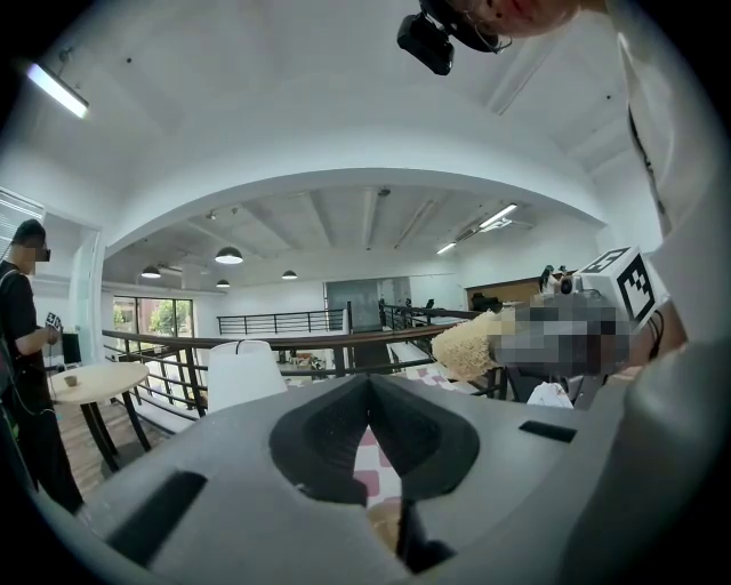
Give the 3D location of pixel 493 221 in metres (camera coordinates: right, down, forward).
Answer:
(3.252, -1.717, 3.578)

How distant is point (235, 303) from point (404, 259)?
625.2cm

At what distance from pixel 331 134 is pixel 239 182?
82.8 centimetres

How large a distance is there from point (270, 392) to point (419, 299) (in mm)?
5800

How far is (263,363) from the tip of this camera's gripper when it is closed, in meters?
0.348

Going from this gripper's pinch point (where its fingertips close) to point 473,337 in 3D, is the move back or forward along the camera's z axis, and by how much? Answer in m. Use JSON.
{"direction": "forward", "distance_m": 0.028}

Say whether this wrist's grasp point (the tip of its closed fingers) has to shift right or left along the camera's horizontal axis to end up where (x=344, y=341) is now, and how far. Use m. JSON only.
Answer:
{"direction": "left", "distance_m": 0.135}

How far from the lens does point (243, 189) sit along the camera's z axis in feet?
3.566

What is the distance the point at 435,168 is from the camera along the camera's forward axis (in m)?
1.128

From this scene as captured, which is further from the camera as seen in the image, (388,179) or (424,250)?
(424,250)

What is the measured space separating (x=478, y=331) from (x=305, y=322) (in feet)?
20.587

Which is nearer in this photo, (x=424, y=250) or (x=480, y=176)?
(x=480, y=176)

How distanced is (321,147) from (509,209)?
4221 millimetres

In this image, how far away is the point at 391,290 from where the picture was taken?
582.9cm

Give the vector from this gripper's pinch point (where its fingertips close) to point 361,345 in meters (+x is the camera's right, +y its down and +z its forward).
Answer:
(-0.029, 0.305, 0.949)

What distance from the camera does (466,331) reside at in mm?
150

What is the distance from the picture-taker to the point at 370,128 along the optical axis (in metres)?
1.115

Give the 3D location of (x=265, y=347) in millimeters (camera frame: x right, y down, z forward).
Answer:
(-244, 145, 378)

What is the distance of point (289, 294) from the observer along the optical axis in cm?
563.2

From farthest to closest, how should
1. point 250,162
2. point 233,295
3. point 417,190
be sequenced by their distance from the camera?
1. point 233,295
2. point 417,190
3. point 250,162

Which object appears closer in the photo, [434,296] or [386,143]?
[386,143]

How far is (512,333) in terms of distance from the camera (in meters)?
0.113

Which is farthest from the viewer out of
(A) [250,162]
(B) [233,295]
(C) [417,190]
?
(B) [233,295]

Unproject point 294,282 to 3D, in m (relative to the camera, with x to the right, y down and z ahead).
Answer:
(-2.409, -0.218, 5.628)

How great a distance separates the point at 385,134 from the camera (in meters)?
1.119

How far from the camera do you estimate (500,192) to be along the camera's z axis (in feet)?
4.304

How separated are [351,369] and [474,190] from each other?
1.858 m
